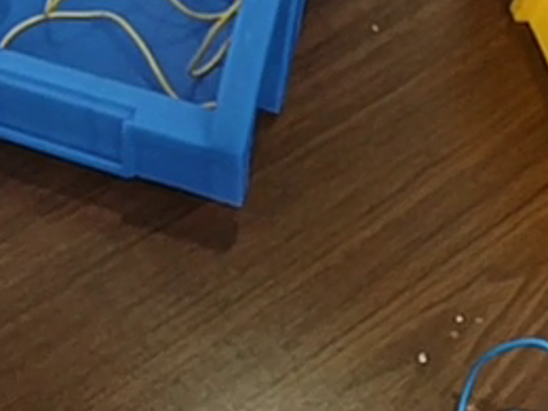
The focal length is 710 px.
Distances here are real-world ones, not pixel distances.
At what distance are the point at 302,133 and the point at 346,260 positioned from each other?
0.196 ft

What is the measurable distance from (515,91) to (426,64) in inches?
1.75

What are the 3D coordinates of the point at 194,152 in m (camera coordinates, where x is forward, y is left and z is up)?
(0.226, 0.025, 0.016)

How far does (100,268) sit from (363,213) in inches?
4.08

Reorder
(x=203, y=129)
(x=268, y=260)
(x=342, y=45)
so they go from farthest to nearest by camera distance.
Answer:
1. (x=342, y=45)
2. (x=268, y=260)
3. (x=203, y=129)

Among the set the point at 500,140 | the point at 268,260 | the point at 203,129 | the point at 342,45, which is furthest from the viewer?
the point at 342,45

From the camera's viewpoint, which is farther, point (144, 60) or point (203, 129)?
point (144, 60)

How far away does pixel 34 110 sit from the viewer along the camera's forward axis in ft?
0.784

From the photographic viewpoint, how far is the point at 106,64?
0.988 feet

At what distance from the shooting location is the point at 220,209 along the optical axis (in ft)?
0.901

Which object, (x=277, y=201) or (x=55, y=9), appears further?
(x=55, y=9)

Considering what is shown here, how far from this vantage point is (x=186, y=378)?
240 mm

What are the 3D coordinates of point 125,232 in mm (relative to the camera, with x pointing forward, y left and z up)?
(266, 56, -11)

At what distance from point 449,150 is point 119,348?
0.159 metres

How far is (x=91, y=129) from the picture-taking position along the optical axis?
0.238 m

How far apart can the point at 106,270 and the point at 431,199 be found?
13.1 cm

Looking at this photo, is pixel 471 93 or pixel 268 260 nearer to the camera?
pixel 268 260

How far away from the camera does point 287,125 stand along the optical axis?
297 mm

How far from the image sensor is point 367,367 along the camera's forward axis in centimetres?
24.6

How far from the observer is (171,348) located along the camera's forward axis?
0.804ft

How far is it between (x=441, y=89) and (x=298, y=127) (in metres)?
0.071

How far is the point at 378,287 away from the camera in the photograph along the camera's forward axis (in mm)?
263

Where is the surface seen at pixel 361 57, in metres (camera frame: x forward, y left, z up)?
(0.319, -0.039, 0.068)
